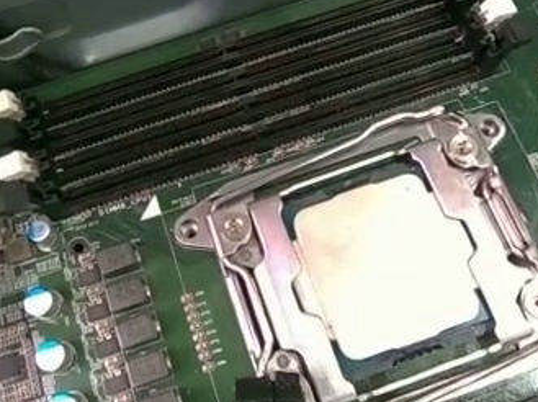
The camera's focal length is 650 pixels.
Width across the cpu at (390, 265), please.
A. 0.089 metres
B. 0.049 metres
B.
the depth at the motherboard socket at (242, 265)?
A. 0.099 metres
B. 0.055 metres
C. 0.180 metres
C.
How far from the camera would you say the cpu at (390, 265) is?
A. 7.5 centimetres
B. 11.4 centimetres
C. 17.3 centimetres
C.
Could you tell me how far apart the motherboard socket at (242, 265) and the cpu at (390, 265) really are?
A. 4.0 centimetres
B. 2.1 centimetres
A.
